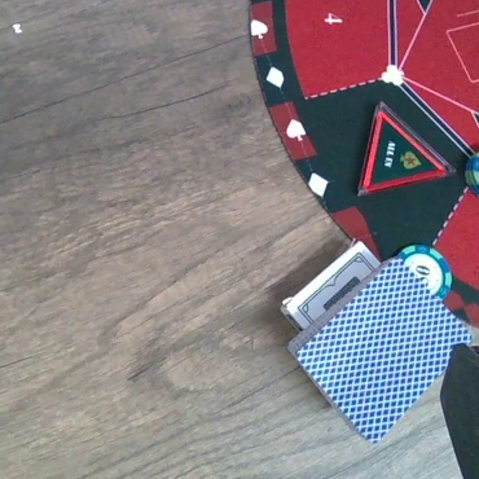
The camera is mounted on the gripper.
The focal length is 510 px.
**Question:** After the wrist spins the camera 180 degrees about its viewing axis, where does the teal-edged chip seen at (422, 258) appear, left or right?
**Answer:** Left

**Question:** The teal-edged chip seen at (422, 258) sits toward which compass direction, east or west, if this photo was taken with the camera level and looking south?
**Answer:** West

